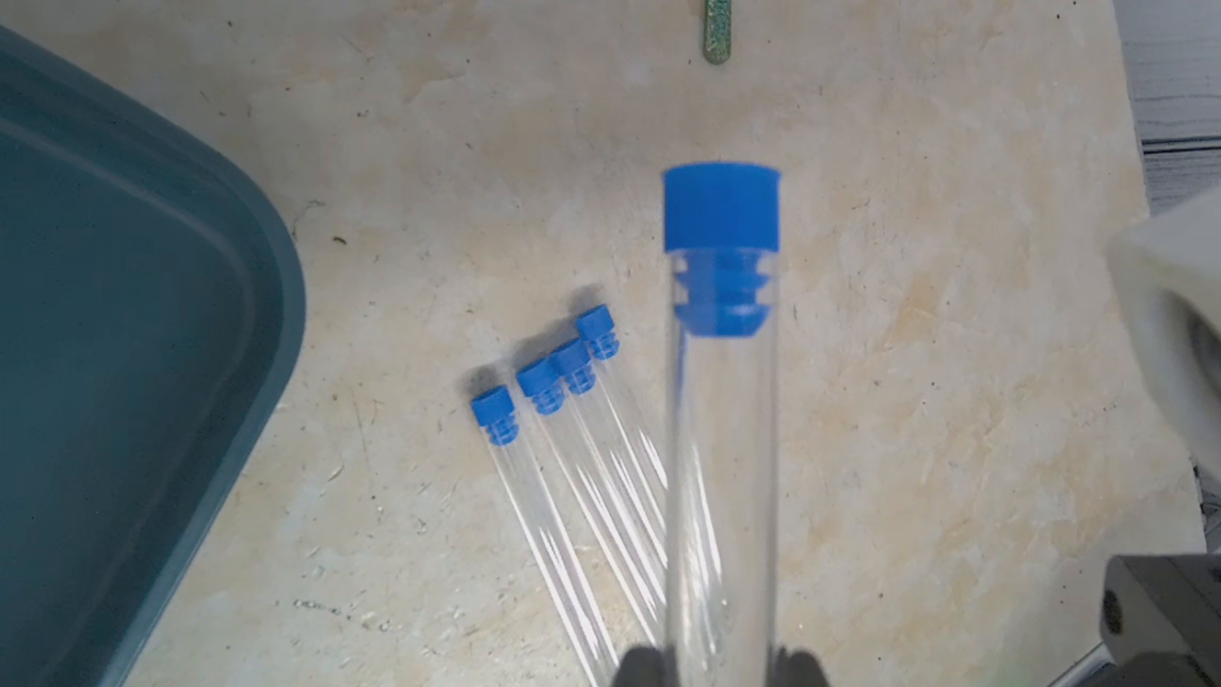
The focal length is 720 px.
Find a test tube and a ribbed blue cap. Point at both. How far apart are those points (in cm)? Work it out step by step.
Test tube: at (720, 198), depth ≈ 7.9 cm
Ribbed blue cap: at (542, 381), depth ≈ 29.9 cm
Difference across the image ≈ 8.5 cm
Depth difference = 29.9 - 7.9 = 22.0 cm
Distance = √(difference across the image² + depth difference²) = √(8.5² + 22.0²) = 23.6 cm
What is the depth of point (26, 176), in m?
0.226
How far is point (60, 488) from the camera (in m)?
0.226
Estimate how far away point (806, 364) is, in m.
0.380
